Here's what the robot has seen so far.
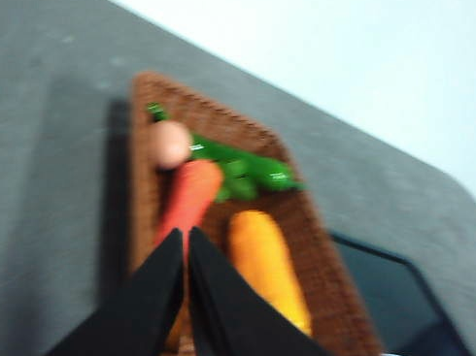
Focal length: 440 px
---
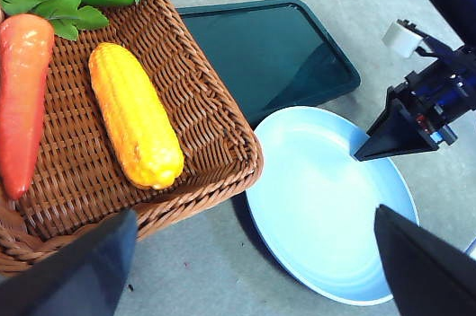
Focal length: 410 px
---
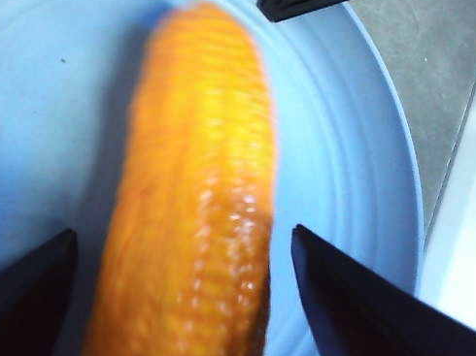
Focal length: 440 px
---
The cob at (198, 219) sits 17 millimeters from the gripper's fingertips.
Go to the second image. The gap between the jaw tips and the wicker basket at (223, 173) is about 199 millimeters.
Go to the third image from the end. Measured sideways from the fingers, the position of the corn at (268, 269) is 60 millimeters right.
